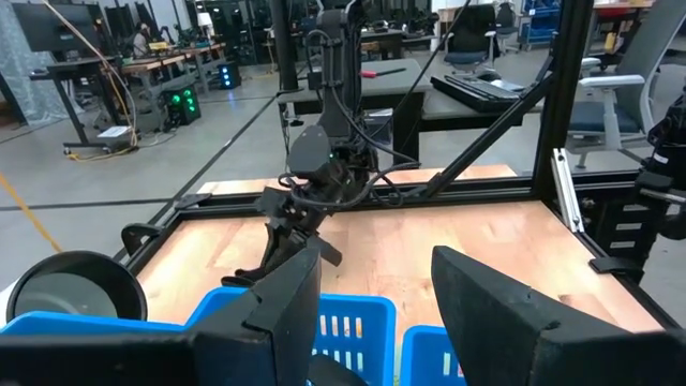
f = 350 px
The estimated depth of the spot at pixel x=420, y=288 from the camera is 482 millimetres.
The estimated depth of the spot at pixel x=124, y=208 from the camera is 2638 millimetres.
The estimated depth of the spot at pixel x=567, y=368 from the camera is 52 millimetres.
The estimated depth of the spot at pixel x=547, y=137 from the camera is 606 millimetres.
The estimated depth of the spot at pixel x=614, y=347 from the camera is 44 millimetres.
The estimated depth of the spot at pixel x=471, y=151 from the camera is 625 millimetres.
